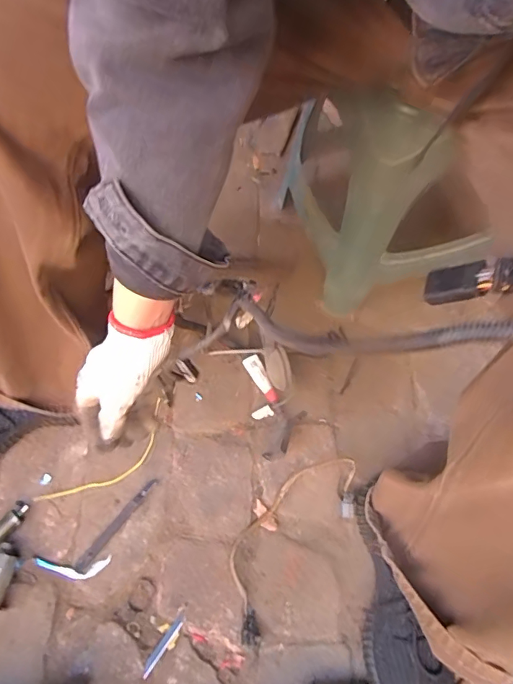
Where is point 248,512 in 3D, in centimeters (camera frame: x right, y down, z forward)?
(-1.1, 22.8, 61.8)

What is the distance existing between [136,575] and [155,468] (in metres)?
0.136

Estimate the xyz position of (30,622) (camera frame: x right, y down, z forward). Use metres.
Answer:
(-0.274, 0.340, 0.545)

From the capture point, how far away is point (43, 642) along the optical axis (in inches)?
21.11

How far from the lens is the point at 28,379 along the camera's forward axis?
550 millimetres

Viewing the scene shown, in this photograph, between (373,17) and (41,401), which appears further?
(41,401)

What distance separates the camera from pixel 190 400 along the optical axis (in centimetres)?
68.4

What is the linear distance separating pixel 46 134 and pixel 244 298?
8.36 inches

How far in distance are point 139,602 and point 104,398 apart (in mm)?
302

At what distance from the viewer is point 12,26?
1.132 feet

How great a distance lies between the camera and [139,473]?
2.073ft

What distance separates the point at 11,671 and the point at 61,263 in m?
0.477

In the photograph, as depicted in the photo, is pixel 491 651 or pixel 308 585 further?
pixel 308 585

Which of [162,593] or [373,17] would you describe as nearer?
[373,17]

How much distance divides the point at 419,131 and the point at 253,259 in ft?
1.270

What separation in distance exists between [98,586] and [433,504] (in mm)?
414

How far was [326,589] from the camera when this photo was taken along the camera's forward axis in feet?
1.881

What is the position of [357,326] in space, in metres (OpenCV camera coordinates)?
(0.160, -0.024, 0.747)

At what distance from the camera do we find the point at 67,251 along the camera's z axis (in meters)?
0.431

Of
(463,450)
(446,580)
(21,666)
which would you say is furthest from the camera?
(21,666)

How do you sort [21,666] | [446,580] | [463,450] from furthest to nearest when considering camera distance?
[21,666], [446,580], [463,450]

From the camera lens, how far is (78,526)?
598 millimetres

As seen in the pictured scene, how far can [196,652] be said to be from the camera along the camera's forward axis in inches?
21.07
